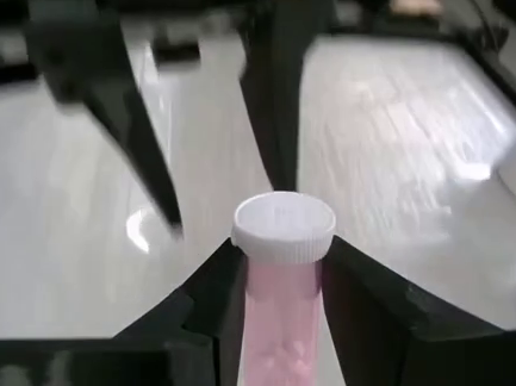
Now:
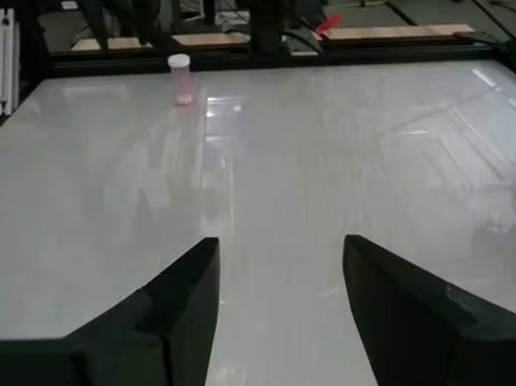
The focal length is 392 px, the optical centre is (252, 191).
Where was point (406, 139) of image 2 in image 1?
[365, 141]
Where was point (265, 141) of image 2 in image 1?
[202, 131]
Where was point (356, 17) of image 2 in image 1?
out of view
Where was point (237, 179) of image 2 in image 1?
hidden
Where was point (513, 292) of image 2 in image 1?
hidden
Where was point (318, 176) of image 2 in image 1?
[263, 186]
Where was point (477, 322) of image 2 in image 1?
on the gripper
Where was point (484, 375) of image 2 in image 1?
on the gripper
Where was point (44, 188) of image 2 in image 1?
out of view
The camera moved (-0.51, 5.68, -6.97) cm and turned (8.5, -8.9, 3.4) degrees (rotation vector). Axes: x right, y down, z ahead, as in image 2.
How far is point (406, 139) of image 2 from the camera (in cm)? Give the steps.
Match in image 1: (365, 141)
Lens distortion: small
Corrected for the turn = (365, 141) rotated by (-8.5, 8.9, -3.4) degrees = (432, 189)
Disparity in y = 189 - 139 = 50 px
Pixels from centre = 189 - 191 = -2 px
Depth = (focal length * move down - pixels from centre * move ahead) / disparity = (392 * 5.68 - (-2) * (-6.97)) / 50 = (2226.56 - 13.94) / 50 = 2212.62 / 50 = 44.3 cm
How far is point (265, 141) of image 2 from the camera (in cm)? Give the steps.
Match in image 1: (202, 131)
Lens distortion: small
Corrected for the turn = (202, 131) rotated by (-8.5, 8.9, -3.4) degrees = (262, 191)
Disparity in y = 191 - 141 = 50 px
Pixels from centre = 191 - 191 = 0 px
Depth = (focal length * move down - pixels from centre * move ahead) / disparity = (392 * 5.68 - 0 * (-6.97)) / 50 = (2226.56 - 0) / 50 = 2226.56 / 50 = 44.5 cm
